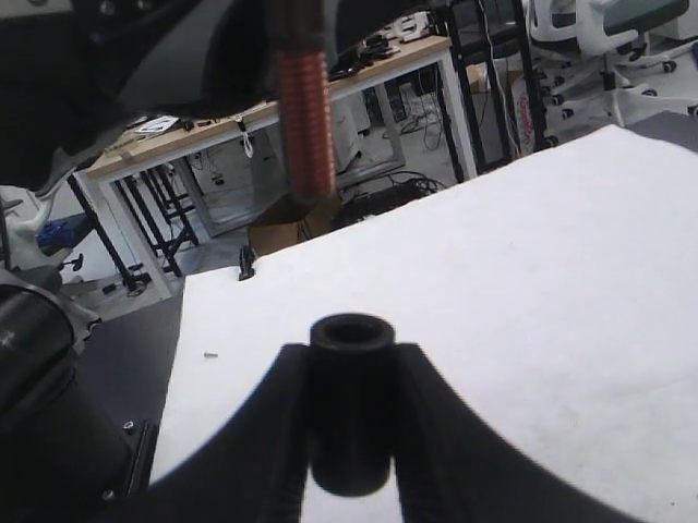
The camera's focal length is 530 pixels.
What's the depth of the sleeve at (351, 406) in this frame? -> ~10.4 cm
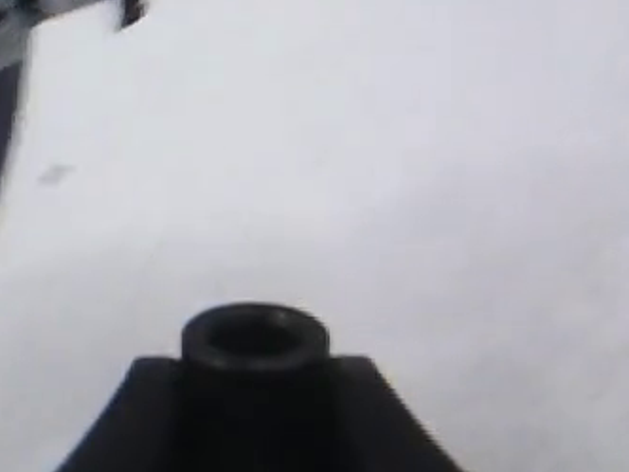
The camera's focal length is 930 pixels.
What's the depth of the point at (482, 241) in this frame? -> ~38.7 cm
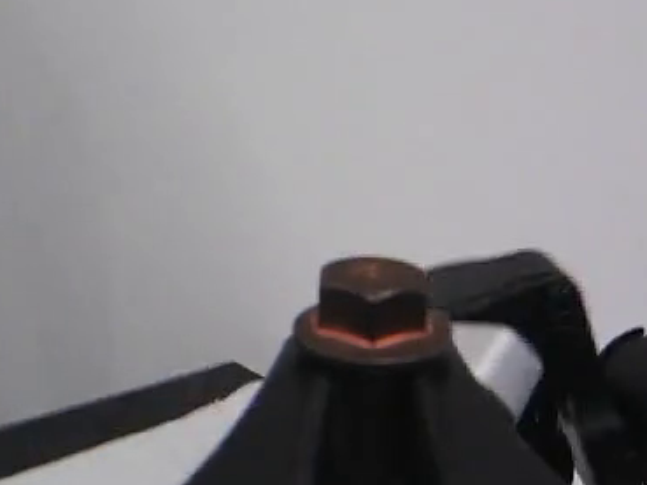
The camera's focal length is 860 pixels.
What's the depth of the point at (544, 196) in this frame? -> ~77.1 cm
